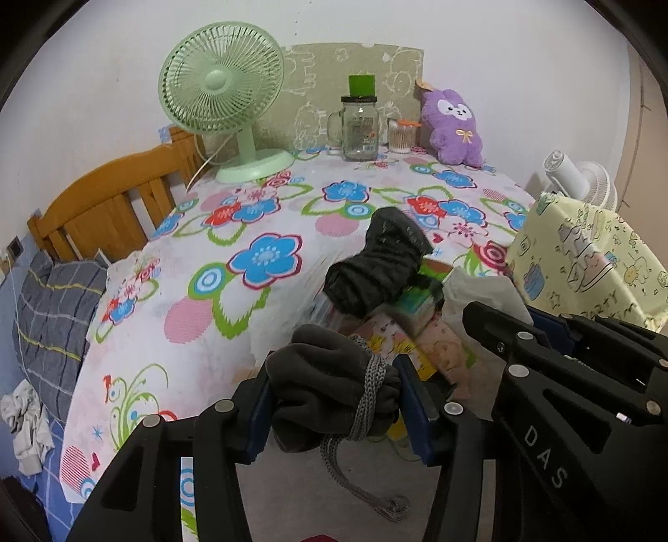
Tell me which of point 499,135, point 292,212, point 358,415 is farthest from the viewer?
point 499,135

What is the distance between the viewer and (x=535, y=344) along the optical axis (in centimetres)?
7.3

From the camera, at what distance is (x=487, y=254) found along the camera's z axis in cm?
25.7

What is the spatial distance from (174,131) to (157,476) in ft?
2.24

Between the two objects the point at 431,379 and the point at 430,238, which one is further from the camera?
the point at 430,238

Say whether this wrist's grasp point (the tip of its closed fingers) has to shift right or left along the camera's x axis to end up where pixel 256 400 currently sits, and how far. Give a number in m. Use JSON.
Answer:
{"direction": "left", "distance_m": 0.027}

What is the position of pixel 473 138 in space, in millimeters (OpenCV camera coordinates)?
(307, -344, 442)

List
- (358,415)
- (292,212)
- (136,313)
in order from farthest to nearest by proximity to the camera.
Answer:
(292,212) > (136,313) > (358,415)

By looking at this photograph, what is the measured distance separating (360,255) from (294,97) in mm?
537

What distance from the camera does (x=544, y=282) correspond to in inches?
6.62

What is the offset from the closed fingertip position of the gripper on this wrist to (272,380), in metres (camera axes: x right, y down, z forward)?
(-0.025, 0.000, -0.037)

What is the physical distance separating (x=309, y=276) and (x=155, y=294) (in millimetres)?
178

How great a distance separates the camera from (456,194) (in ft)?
1.20

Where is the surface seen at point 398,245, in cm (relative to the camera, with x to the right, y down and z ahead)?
(4.6, -3.4, 18.4)

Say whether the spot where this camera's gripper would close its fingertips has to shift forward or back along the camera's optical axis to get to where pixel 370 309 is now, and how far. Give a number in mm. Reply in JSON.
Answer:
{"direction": "forward", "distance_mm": 23}

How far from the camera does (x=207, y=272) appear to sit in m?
0.26

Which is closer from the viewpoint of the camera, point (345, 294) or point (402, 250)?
point (345, 294)

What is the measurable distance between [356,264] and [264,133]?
0.56 metres

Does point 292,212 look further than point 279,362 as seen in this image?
Yes

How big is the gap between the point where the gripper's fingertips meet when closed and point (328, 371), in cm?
3.2

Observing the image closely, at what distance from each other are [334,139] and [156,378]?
1.996ft

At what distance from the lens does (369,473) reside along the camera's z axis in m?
0.12

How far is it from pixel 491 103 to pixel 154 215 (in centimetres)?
102.2

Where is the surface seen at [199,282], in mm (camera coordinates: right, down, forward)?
(-146, -10, 247)

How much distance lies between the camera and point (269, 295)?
22.8 cm

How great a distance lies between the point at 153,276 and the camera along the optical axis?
258 mm

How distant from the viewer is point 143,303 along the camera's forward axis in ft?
0.75
